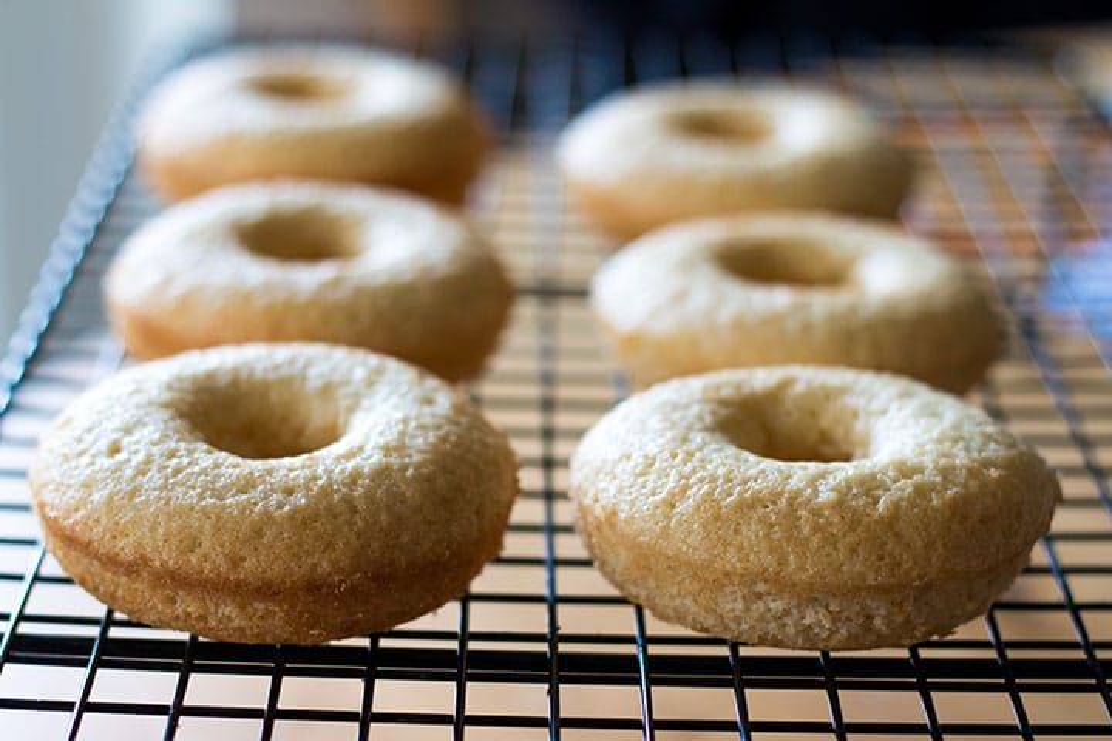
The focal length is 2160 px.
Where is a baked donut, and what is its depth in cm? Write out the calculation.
Location: (806, 505)
Edge pixels: (570, 491), (1047, 519)
Size in pixels = sqrt((1047 - 570)**2 + (519 - 491)**2) = 478 px
True size ~ 7.9 cm
Distance from the camera = focal length * true size / size in pixels = 2160 * 7.9 / 478 = 35.7 cm
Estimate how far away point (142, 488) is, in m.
0.35
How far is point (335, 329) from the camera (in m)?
0.42
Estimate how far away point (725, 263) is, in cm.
45.4
